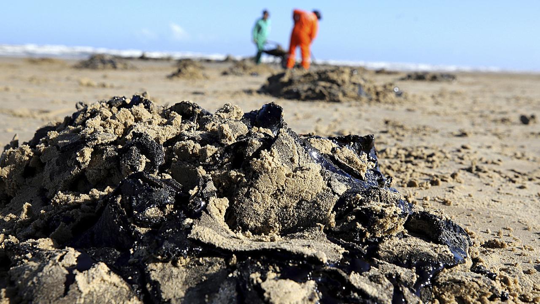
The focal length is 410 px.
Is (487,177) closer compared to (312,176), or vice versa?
(312,176)

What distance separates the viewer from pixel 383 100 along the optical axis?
8719 mm

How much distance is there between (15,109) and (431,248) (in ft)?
20.5

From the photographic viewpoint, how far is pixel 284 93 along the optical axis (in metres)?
8.88

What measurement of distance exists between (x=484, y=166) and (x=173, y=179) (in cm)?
352

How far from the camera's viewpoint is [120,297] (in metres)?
1.74

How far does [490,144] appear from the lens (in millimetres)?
5500

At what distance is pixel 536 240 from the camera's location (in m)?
2.73

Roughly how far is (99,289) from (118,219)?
13.2 inches

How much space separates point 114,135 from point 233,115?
0.83m

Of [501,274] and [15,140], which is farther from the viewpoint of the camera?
[15,140]

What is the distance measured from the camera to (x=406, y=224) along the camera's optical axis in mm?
2348

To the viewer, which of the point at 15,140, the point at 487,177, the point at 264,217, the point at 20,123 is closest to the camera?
the point at 264,217

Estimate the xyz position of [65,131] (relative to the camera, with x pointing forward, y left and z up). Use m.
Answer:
(2.89, 1.43, 0.15)

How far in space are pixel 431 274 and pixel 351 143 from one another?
1212mm

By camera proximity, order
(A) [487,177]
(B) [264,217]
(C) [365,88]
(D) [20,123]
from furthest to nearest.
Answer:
(C) [365,88], (D) [20,123], (A) [487,177], (B) [264,217]

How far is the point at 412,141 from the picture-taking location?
17.6ft

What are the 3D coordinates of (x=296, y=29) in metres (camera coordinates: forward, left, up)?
(12.41, -0.80, 3.68)

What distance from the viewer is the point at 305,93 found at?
8586 millimetres

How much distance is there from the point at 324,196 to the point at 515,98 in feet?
36.4

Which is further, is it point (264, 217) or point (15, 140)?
point (15, 140)

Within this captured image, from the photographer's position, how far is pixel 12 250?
1982mm

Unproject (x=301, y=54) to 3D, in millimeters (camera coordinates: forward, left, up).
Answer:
(12938, -984, 3043)
